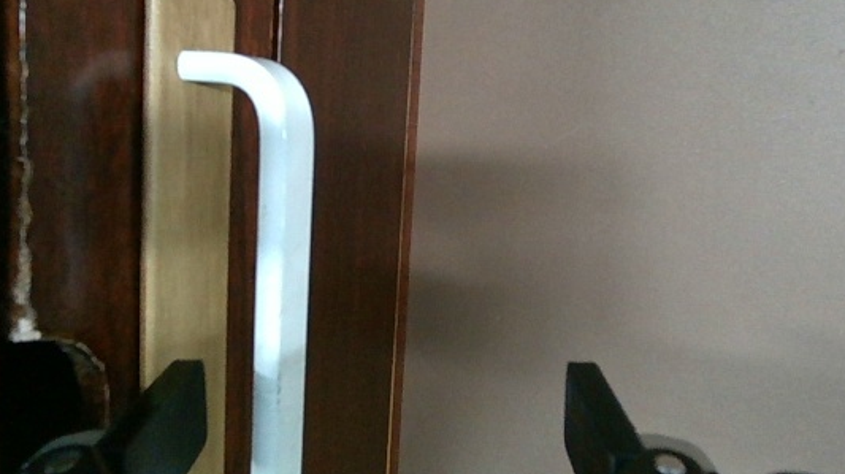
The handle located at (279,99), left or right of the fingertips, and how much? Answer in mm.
left: 23 millimeters
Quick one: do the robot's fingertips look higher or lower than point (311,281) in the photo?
lower
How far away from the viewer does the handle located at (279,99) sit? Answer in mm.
143 millimeters
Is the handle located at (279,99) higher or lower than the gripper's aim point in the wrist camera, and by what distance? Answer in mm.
up: 79 millimeters
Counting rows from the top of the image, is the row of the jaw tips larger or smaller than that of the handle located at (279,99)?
larger
